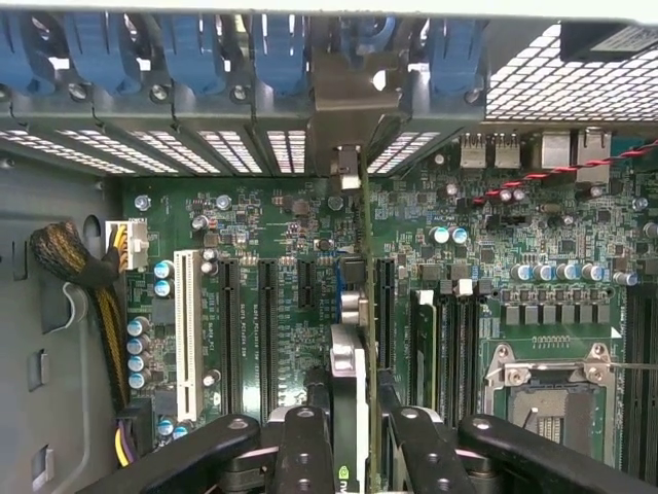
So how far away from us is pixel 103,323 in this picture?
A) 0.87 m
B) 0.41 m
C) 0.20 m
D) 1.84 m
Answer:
C) 0.20 m
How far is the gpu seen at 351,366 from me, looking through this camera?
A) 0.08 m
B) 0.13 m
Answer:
B) 0.13 m
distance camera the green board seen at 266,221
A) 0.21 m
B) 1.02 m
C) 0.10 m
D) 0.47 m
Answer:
A) 0.21 m
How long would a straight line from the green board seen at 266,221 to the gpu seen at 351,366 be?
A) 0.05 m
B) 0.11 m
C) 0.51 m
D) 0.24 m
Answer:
B) 0.11 m
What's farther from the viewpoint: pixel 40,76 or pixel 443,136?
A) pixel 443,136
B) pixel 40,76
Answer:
A) pixel 443,136
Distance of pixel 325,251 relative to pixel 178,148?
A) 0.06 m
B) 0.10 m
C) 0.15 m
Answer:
B) 0.10 m
